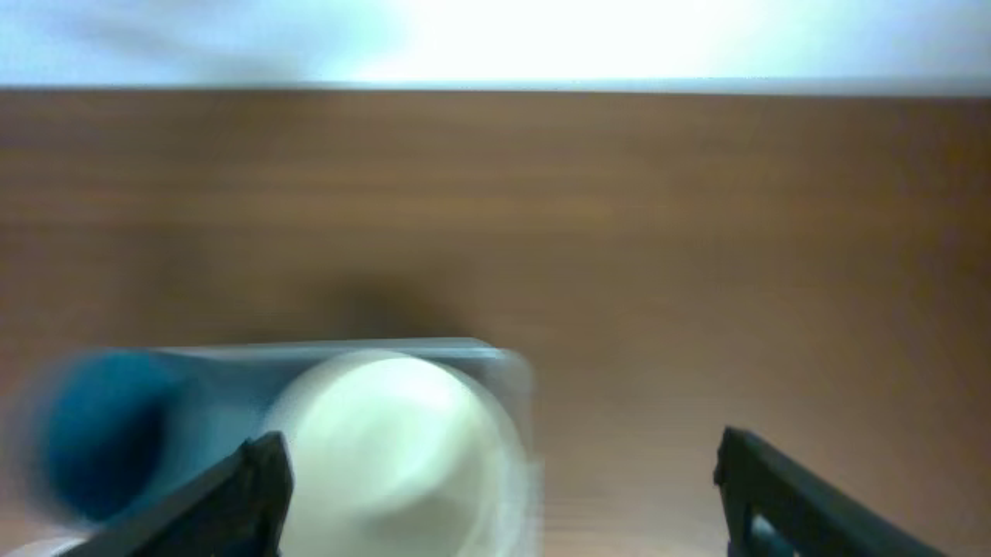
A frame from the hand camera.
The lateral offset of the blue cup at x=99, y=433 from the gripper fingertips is 0.228 m to the left.
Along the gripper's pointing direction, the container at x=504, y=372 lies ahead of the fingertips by 0.303 m.
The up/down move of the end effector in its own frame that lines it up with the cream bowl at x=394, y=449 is 0.237 m down.
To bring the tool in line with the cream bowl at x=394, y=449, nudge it left.
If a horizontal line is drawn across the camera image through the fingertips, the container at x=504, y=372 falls above it.
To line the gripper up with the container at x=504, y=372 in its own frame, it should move 0.009 m to the right and 0.194 m down.
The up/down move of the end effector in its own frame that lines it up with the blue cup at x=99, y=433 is 0.132 m down.
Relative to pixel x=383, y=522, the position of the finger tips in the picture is higher.
